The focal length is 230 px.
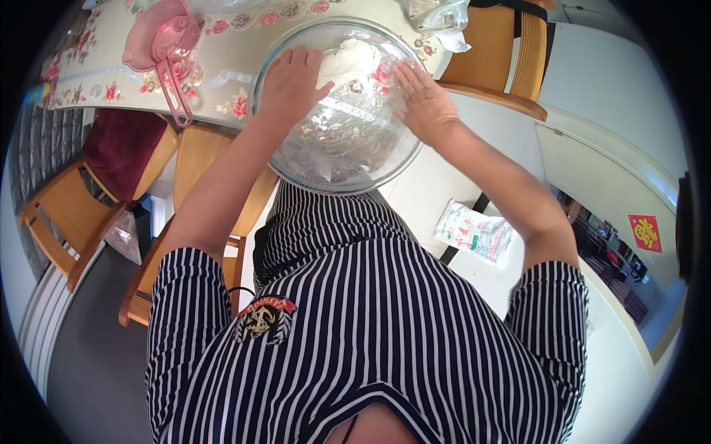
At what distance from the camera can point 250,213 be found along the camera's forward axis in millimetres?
803

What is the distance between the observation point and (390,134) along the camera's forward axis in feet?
1.397

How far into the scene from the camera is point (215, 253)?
23.8 cm

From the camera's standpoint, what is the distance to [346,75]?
335mm

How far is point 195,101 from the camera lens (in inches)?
12.53

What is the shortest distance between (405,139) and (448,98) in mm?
141

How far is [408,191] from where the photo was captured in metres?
1.701

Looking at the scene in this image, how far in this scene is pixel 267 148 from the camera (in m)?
0.278

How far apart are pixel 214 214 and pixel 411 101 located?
338 millimetres

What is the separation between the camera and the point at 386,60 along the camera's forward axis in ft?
1.071

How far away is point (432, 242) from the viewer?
5.563 ft

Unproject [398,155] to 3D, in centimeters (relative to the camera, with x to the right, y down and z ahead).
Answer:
(10.1, -14.3, 41.4)

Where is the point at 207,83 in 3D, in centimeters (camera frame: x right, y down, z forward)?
(-26.6, -27.9, 30.8)

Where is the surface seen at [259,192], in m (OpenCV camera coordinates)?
(-0.315, -0.132, 0.778)

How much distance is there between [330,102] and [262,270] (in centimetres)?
34.0

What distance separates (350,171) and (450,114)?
0.221 m

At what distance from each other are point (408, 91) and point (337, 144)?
18.2 centimetres
